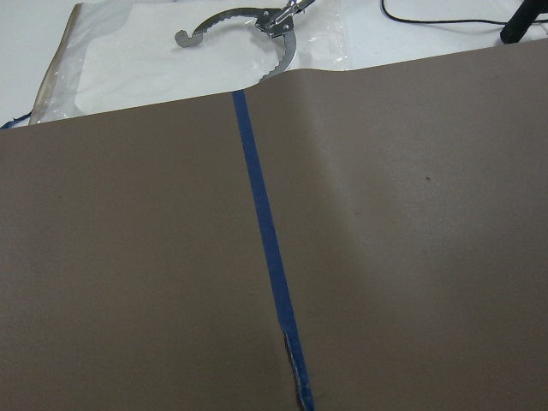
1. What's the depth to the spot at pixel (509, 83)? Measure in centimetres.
33.0 centimetres
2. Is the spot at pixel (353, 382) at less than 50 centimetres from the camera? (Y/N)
Y
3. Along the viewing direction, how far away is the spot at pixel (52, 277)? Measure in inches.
10.4 inches
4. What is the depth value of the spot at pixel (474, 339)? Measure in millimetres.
235 millimetres
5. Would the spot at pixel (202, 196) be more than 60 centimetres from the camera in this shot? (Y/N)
N
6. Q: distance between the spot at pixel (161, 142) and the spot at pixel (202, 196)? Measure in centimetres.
6.2 centimetres
